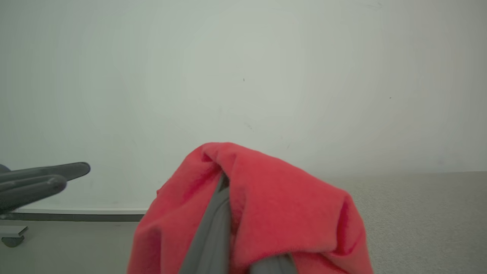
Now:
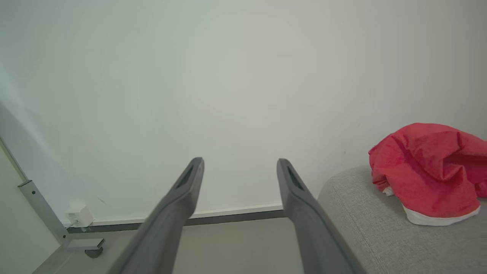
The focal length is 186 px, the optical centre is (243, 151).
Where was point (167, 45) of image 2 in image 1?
[132, 44]
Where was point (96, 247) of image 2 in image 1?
[16, 235]
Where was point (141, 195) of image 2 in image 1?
[78, 185]
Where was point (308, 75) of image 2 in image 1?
[256, 99]
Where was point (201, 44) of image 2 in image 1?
[165, 51]
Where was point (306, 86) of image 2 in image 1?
[254, 108]
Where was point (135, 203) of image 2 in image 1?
[69, 193]
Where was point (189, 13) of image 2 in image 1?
[159, 21]
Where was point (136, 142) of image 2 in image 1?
[82, 130]
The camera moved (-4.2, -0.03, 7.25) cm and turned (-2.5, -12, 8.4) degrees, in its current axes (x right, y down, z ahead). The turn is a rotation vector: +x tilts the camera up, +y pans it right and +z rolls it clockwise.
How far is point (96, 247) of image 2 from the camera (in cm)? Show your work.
Match in image 1: (16, 235)
Lens distortion: too large to triangulate
Estimated depth ≈ 71.8 cm
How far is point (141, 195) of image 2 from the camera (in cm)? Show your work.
Match in image 1: (78, 185)
Lens distortion: small
Corrected for the turn = (78, 185) rotated by (2.5, 12, -8.4) degrees = (143, 190)
Disparity in y = 190 - 195 = -5 px, too small to triangulate
Estimated depth ≈ 79.5 cm
